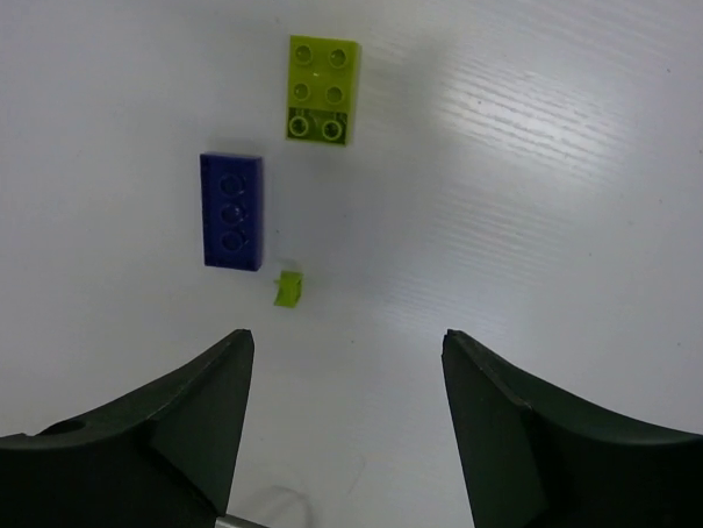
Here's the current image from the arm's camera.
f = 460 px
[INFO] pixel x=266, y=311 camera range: 282 mm
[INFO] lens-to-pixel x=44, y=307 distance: 303 mm
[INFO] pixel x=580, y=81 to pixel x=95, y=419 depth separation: 139 mm
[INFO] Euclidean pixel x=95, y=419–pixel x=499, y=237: 214 mm
